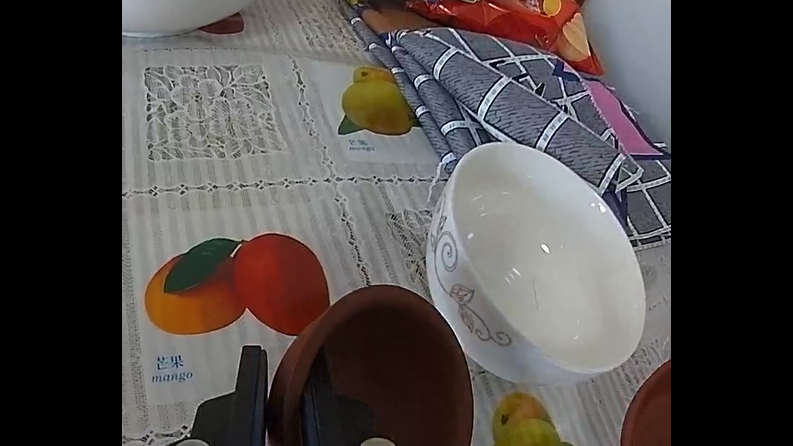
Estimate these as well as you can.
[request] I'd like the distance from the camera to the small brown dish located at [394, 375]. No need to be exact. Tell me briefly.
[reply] Around 13 centimeters.
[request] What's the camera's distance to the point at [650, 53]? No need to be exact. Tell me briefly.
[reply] Maybe 52 centimeters.
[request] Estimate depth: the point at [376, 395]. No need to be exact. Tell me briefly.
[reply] Approximately 13 centimeters.
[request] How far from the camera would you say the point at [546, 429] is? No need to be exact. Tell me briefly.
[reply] Approximately 22 centimeters.
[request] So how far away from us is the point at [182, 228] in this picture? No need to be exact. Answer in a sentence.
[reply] I'd say 20 centimeters.
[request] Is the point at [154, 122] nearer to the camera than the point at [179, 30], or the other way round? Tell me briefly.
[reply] The point at [154, 122], by the look of it.
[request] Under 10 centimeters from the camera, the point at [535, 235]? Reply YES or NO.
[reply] NO
